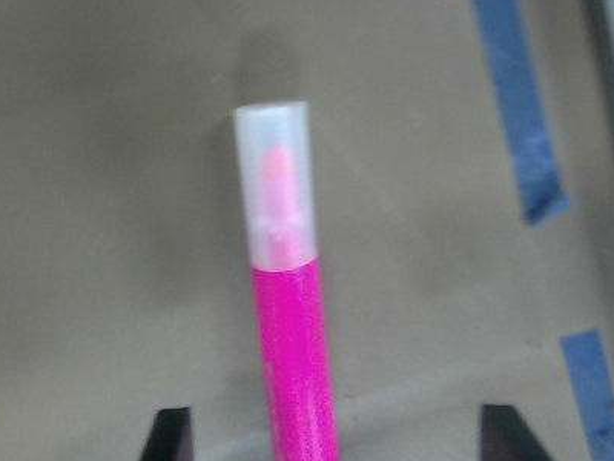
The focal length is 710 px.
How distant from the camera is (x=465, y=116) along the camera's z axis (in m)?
0.167

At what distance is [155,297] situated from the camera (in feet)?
0.569

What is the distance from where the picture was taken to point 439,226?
0.571 ft

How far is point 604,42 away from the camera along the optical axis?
0.522 feet

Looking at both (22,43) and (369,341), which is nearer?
(22,43)

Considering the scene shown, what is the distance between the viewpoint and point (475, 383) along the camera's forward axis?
187 millimetres

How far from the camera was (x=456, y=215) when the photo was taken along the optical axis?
17.4 cm

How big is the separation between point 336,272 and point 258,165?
35mm

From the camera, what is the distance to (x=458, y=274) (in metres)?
0.178

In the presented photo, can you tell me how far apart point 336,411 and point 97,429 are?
0.061m

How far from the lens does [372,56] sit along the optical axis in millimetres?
161

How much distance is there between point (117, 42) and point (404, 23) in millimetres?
65

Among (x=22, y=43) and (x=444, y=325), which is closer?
(x=22, y=43)

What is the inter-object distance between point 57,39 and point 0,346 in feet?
0.249

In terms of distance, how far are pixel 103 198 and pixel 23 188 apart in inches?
0.73

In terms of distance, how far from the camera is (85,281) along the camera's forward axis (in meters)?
0.171

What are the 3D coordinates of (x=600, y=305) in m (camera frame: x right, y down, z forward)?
(0.074, 0.019, 0.183)

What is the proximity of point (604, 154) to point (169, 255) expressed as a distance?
10.7 cm

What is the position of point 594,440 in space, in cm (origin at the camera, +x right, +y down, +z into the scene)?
(7.5, 5.5, 19.4)

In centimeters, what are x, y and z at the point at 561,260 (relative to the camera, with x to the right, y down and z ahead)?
(6.2, 0.7, 17.9)

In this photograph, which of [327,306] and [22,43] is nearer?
[22,43]
